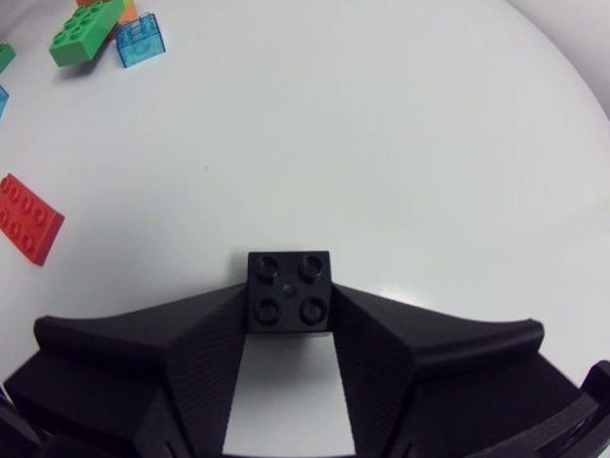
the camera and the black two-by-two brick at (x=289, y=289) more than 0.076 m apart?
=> yep
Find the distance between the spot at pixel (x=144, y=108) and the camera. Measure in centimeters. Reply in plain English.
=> The range from the camera to the spot at pixel (x=144, y=108) is 13.9 cm.
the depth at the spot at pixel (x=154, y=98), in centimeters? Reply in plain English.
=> From the lens, the spot at pixel (x=154, y=98) is about 14.2 cm away.
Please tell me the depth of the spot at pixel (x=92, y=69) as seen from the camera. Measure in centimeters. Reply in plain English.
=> Measured from the camera, the spot at pixel (x=92, y=69) is 14.2 cm away.
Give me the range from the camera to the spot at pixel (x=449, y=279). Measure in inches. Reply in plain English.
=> The camera is separated from the spot at pixel (x=449, y=279) by 5.5 in.
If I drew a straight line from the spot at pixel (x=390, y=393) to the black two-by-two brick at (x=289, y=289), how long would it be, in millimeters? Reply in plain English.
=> The direct distance between the spot at pixel (x=390, y=393) and the black two-by-two brick at (x=289, y=289) works out to 63 mm.
